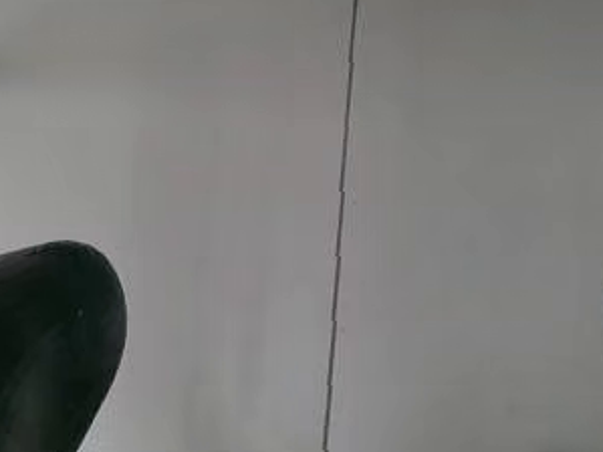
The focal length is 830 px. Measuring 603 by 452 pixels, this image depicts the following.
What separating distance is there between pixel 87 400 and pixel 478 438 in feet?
2.027

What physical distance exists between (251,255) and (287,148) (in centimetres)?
9.5

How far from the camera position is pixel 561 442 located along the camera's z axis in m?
0.672

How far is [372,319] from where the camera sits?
0.668 meters

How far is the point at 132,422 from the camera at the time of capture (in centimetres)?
62.4

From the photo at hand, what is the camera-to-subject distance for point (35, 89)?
0.651 meters

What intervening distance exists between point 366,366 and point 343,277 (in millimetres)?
74

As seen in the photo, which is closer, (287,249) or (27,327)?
(27,327)

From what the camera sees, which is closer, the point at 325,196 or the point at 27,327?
the point at 27,327

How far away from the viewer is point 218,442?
0.632 meters

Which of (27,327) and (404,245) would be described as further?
(404,245)

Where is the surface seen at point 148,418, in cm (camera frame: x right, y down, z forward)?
(-11.8, 14.8, 62.6)

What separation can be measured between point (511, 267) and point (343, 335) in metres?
0.157

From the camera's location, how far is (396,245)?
680 mm

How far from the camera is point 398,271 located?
0.677m

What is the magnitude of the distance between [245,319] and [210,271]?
0.156ft

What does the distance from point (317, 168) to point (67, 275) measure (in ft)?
1.945

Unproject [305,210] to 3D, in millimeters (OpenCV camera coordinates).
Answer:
(4, -13, 672)

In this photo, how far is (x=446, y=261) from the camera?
2.245ft

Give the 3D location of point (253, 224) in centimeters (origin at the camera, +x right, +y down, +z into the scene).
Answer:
(-3.9, -0.2, 66.4)

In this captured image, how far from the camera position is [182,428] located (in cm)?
62.9
